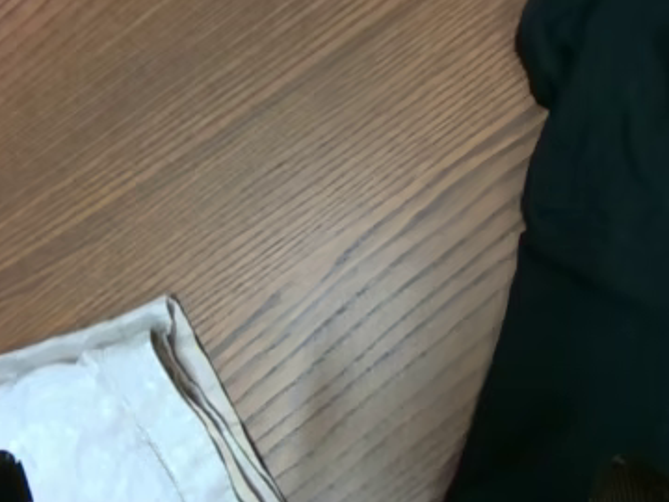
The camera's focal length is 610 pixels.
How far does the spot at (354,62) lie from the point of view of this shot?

31.9 cm.

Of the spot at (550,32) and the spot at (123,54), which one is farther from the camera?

The spot at (123,54).

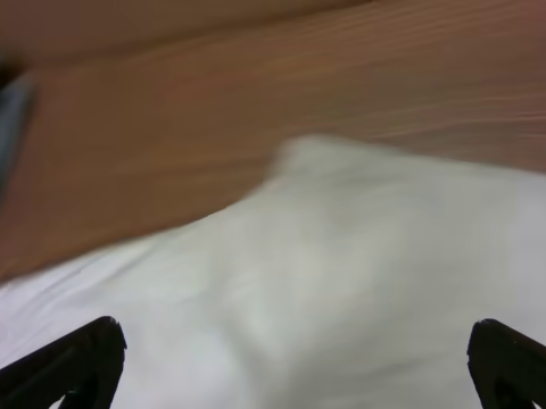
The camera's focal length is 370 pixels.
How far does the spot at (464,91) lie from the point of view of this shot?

31.9 cm.

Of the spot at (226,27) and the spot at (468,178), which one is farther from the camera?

The spot at (226,27).

